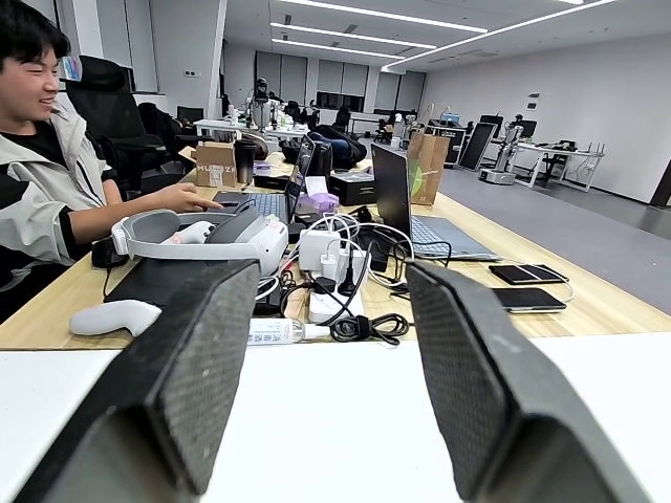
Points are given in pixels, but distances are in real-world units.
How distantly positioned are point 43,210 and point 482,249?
3.368ft

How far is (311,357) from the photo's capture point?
17.27 inches

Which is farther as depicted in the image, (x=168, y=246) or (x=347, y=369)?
(x=168, y=246)

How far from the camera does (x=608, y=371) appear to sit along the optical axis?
0.477 metres

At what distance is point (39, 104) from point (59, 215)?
27.6 centimetres

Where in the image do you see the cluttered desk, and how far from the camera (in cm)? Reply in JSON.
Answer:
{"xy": [586, 304], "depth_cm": 67.3}

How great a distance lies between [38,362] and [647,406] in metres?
0.780

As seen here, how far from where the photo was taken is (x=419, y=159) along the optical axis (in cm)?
131.0

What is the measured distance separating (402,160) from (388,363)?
19.74 inches

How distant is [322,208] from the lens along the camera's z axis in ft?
3.370

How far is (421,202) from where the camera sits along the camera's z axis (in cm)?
136.4

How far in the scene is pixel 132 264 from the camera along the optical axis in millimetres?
625

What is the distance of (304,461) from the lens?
1.018 feet

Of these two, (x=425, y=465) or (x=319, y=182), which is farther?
(x=319, y=182)

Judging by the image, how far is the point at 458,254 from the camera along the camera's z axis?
83.6cm

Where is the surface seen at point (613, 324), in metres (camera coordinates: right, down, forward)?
(0.541, 0.125, 0.613)

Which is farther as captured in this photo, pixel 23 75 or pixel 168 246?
pixel 23 75

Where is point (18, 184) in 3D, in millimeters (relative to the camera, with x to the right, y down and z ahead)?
(-618, -146, 615)
